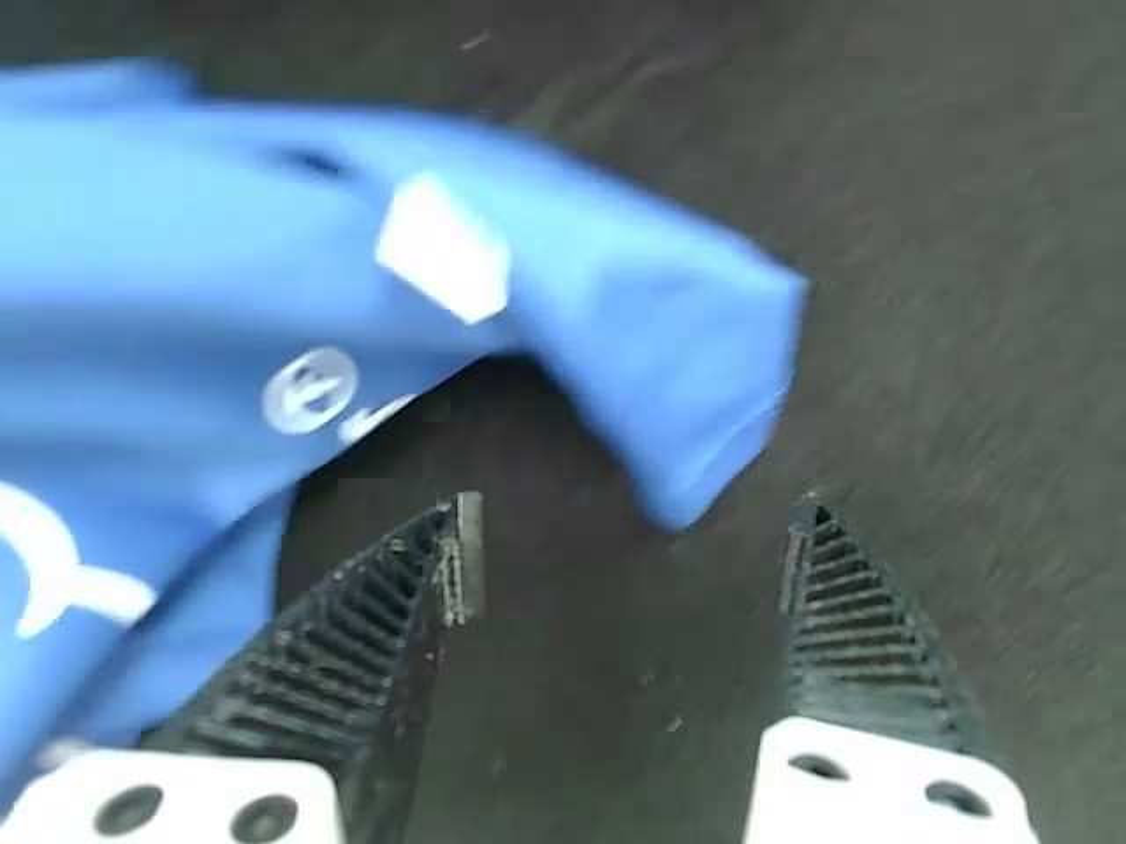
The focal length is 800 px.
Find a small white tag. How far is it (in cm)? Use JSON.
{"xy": [431, 241], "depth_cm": 14.5}
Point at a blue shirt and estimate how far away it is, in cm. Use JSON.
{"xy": [240, 280], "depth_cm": 14.0}
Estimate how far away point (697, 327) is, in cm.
15.8
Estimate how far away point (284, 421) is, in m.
0.153
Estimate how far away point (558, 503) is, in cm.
15.8
